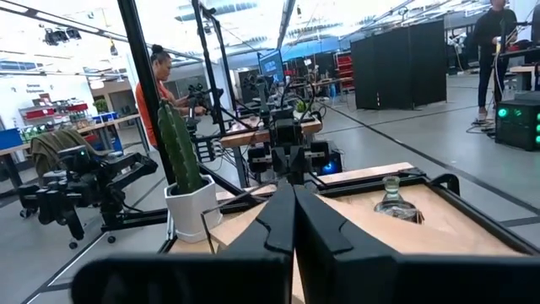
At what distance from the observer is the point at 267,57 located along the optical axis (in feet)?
11.283

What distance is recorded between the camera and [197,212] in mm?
694

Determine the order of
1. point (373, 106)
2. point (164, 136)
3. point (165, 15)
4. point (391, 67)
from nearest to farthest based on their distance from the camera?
point (164, 136), point (165, 15), point (391, 67), point (373, 106)

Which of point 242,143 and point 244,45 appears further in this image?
point 244,45

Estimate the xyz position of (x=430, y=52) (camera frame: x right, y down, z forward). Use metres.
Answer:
(2.928, -1.778, 4.934)

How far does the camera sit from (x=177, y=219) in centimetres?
71.1

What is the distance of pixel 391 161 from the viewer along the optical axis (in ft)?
10.392

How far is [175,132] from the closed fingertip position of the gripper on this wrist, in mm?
619

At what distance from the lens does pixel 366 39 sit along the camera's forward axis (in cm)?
530.0

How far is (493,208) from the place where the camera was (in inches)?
79.28

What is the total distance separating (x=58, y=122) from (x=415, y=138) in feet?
16.577

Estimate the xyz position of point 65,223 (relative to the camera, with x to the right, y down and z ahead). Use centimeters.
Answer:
(-52.5, 18.7, 70.0)

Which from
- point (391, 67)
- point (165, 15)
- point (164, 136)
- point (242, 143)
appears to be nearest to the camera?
point (164, 136)

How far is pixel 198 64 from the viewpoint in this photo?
5.094m

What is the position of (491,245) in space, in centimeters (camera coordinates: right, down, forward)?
(41.5, 17.6, 50.7)

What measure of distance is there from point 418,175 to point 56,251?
3.061 m

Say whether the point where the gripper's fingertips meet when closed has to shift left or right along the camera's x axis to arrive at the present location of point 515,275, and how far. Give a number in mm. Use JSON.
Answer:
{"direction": "right", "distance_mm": 21}

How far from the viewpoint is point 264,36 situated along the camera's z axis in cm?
508.1

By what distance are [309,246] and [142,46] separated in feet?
2.656

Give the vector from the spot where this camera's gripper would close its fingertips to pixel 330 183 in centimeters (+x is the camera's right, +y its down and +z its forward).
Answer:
(18.3, 8.5, 76.3)

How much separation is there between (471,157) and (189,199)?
3.240 meters

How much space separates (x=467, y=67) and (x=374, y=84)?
199.7 cm

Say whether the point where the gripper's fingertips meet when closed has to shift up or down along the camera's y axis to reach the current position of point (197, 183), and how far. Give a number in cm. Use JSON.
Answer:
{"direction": "down", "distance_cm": 6.8}

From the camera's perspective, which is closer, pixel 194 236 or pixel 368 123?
pixel 194 236

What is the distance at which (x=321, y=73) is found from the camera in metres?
5.649

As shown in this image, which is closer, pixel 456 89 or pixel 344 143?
pixel 344 143

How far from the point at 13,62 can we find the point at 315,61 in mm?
5208
